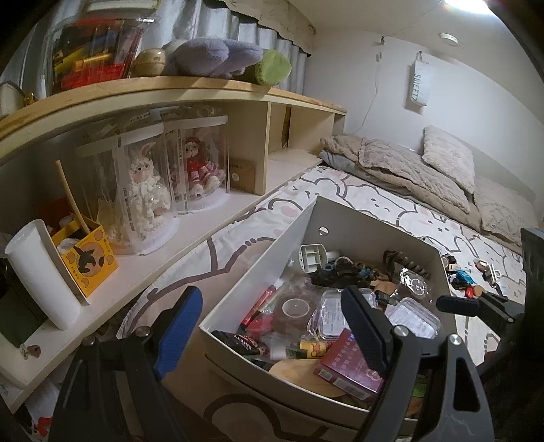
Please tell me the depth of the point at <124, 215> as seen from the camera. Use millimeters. 279 millimeters
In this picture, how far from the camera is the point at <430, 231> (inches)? 23.7 inches
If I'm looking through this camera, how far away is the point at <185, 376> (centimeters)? 19.7 centimeters
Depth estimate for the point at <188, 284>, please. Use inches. 12.2 inches
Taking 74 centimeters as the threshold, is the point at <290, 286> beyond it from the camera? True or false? false
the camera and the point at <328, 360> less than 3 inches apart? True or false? false
